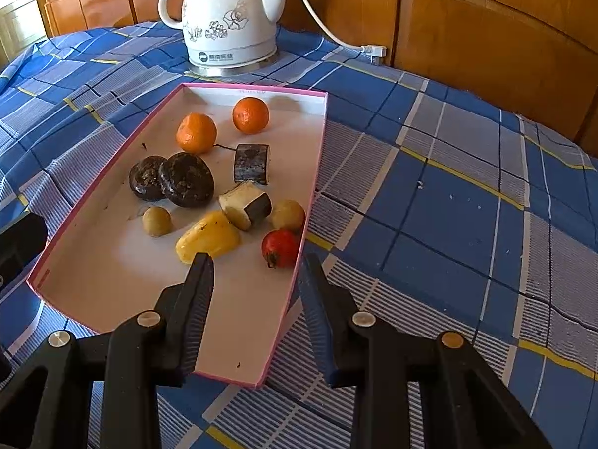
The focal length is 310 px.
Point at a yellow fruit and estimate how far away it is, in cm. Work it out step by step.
Location: (211, 235)
Opposite edges: (181, 261), (230, 223)
Size in the image = √((230 - 181)² + (261 - 223)²) = 62 px
True size ≈ 4.5 cm
Depth = focal length · true size / size in the image = 310 · 4.5 / 62 = 22.5 cm
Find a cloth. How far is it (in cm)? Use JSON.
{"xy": [455, 212], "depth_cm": 24.1}
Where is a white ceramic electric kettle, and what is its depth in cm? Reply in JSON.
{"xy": [230, 15], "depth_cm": 38.5}
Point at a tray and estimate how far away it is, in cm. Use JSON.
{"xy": [101, 270], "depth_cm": 21.6}
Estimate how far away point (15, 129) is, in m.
0.415
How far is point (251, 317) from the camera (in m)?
0.187
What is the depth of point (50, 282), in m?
0.196
